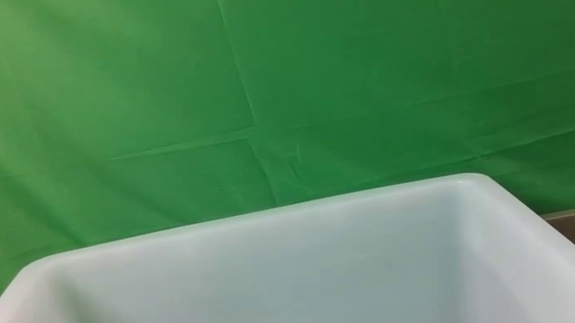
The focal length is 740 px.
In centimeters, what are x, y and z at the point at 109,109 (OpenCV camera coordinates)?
(-16.0, -4.6, 68.1)

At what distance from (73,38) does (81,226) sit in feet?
0.563

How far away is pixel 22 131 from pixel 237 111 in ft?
0.636

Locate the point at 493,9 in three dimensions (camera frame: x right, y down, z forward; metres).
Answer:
(0.183, -0.135, 0.652)

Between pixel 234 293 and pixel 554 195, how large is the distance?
0.312m

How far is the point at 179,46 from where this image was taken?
2.191 ft

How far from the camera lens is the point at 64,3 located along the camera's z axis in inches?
26.17

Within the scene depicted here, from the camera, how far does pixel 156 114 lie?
2.231 feet

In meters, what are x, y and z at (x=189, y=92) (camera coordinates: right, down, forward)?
(-0.088, -0.062, 0.675)

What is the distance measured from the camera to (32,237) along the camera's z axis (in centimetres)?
70.6

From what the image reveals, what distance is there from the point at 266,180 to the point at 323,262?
9.6cm

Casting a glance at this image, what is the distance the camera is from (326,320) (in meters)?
0.664

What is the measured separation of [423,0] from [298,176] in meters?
0.194

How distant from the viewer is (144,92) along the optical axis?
67.7 cm

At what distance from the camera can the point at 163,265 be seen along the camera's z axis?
2.126 feet

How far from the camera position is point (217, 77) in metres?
0.672

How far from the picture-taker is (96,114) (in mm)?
682

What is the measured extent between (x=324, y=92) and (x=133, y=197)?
20.2 centimetres
